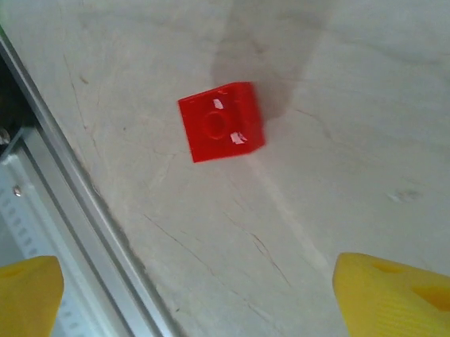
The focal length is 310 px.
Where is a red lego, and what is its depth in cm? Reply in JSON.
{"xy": [223, 122], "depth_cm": 14.2}
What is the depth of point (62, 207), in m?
0.25
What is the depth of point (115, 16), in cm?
18.9
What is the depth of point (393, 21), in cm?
12.0
